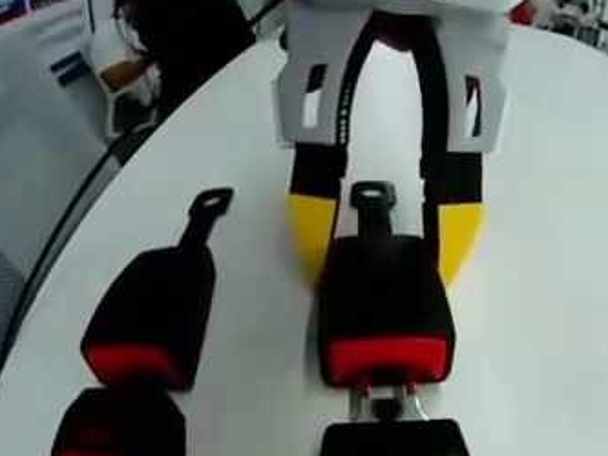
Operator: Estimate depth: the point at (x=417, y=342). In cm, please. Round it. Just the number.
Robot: 13
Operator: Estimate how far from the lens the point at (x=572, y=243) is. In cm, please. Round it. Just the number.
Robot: 20
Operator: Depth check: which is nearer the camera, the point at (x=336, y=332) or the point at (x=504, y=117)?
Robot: point at (x=336, y=332)
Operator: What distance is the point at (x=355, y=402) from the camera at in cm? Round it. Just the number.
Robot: 14
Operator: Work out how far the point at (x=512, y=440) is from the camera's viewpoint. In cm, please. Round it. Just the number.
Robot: 12
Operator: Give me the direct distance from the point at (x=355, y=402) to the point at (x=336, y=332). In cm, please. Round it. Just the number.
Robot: 3
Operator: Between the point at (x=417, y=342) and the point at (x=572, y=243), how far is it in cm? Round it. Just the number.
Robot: 15
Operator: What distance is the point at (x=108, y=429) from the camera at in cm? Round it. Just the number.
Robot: 11
